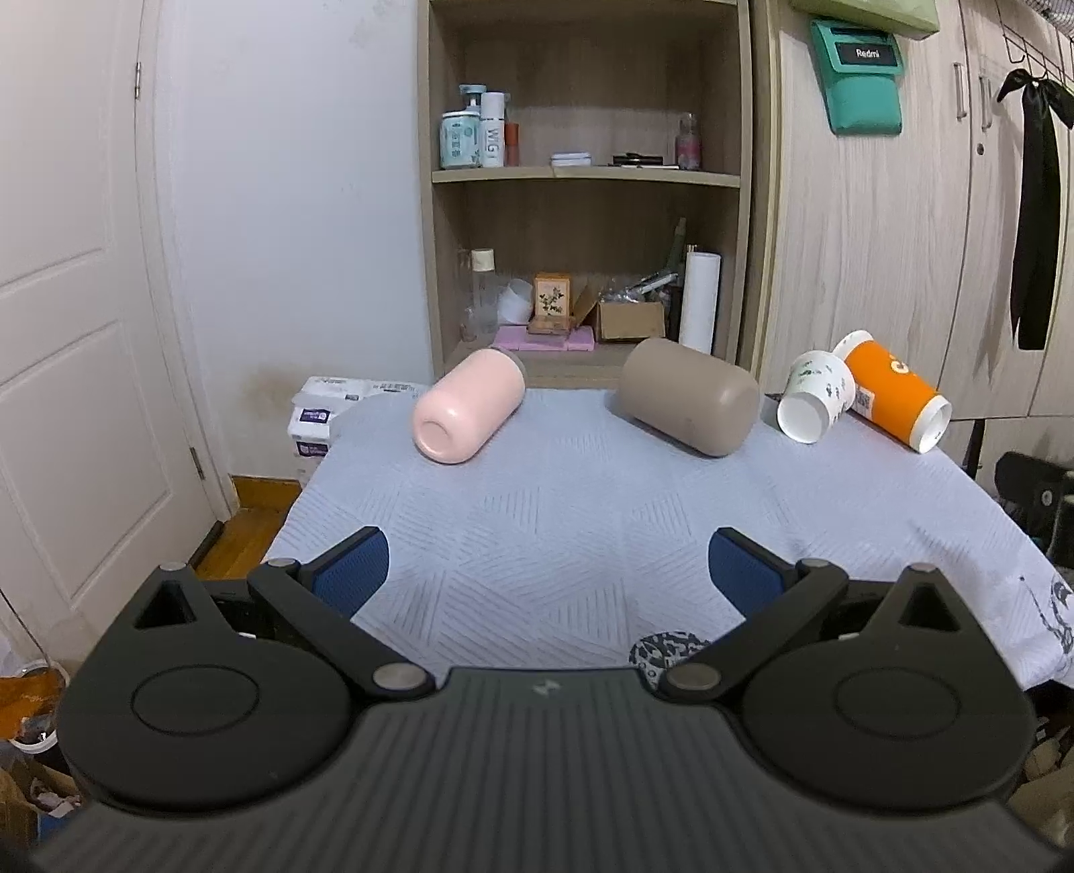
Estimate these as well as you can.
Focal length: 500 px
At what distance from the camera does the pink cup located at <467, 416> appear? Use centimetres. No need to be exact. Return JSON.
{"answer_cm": 37}
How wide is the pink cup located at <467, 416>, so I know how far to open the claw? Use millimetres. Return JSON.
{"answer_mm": 62}
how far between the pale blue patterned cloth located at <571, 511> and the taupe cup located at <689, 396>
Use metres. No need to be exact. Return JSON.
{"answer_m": 0.13}
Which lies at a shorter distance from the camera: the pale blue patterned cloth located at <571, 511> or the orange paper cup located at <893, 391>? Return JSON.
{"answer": "pale blue patterned cloth"}
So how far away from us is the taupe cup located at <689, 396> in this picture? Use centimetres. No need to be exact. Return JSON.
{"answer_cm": 38}
